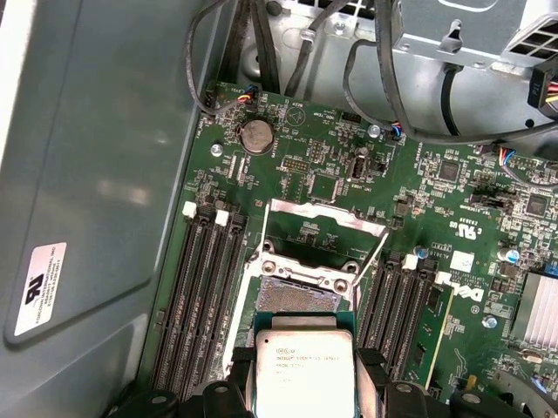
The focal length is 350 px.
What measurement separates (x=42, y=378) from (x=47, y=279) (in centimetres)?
4.5

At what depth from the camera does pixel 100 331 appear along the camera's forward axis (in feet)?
0.556

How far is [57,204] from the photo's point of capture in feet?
0.372

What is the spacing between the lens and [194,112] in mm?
217

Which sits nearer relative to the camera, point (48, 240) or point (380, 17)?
point (48, 240)

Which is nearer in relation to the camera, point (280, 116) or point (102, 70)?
point (102, 70)

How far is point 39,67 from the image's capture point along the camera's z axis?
0.293ft

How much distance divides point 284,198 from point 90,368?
5.39 inches

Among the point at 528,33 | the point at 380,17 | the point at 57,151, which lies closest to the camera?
the point at 57,151

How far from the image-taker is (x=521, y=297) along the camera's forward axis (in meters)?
0.213

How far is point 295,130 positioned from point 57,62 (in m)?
0.144

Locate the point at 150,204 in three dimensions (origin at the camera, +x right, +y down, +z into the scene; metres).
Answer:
(-0.071, -0.005, 0.190)

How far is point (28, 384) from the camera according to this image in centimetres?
12.5

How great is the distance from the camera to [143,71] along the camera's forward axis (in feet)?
0.478

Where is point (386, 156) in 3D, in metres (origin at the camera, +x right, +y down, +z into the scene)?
(0.068, -0.036, 0.217)

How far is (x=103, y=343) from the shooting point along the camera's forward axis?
0.179 meters

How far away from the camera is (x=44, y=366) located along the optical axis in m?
0.131

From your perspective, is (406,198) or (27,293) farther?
(406,198)

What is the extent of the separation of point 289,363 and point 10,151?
0.393 ft

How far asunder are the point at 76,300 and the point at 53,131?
74 mm

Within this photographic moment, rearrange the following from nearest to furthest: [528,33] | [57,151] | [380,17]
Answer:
[57,151], [380,17], [528,33]

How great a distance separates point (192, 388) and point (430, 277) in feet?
0.555

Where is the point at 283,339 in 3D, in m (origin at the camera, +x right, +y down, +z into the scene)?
(0.002, 0.053, 0.145)
